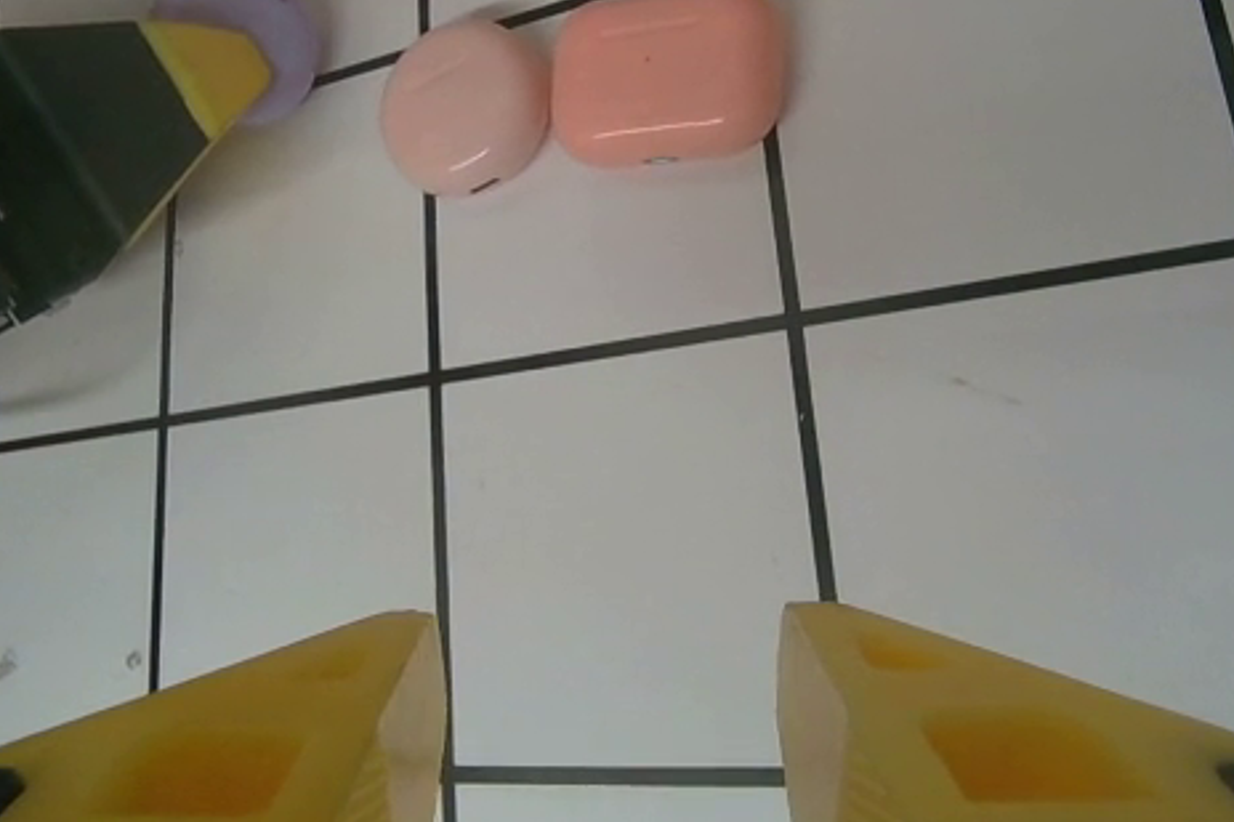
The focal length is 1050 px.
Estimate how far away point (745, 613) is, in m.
0.239
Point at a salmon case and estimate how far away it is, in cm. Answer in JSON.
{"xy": [666, 73], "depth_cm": 25.5}
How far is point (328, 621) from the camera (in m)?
0.285
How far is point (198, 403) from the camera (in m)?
0.322
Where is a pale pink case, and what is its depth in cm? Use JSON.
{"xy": [466, 105], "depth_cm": 27.9}
